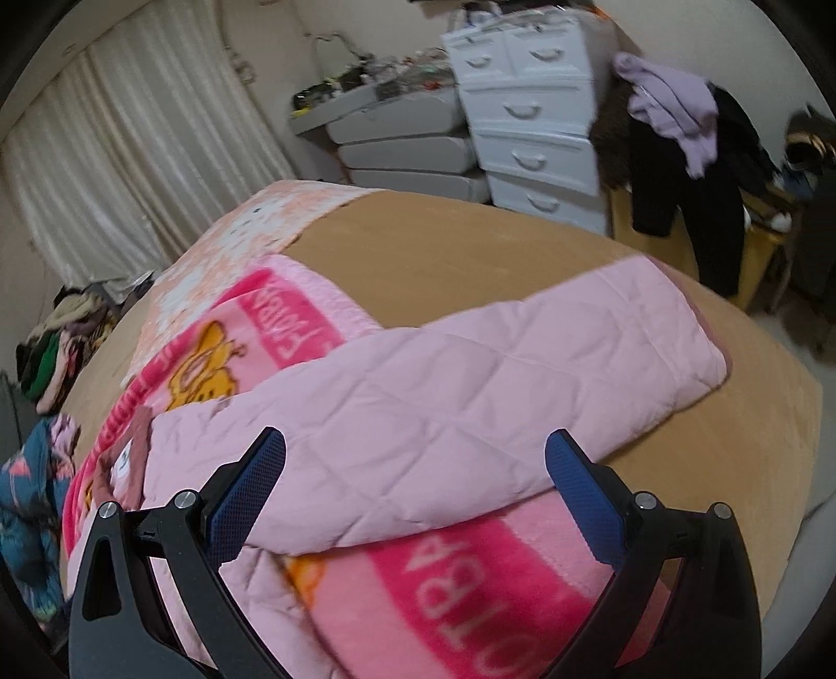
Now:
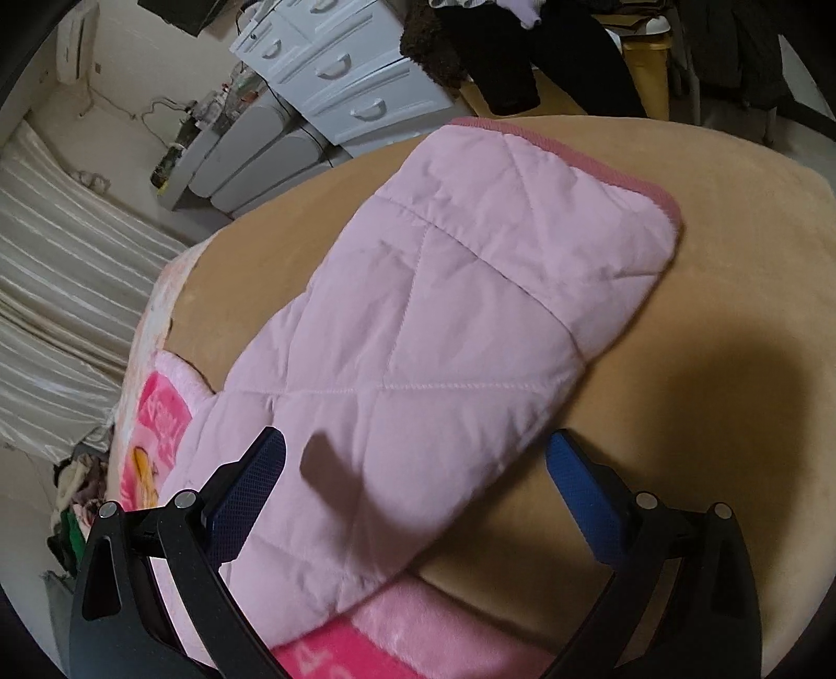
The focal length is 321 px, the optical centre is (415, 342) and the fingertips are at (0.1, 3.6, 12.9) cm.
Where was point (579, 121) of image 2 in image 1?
[705, 292]
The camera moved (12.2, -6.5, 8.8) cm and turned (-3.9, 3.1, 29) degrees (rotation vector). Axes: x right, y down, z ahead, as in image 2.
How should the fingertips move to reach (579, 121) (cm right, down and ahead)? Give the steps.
In image 1: (705, 292)
Lens distortion: too large to triangulate
Depth ≈ 14.6 cm
Right of the camera ≈ 10.3 cm
Down from the camera ≈ -13.9 cm
From the fingertips = (right, down, depth) − fingertips = (10.3, -13.9, 14.6) − (0.1, 3.6, 12.9) = (10.2, -17.5, 1.7) cm
Is that point where the fingertips would close? no
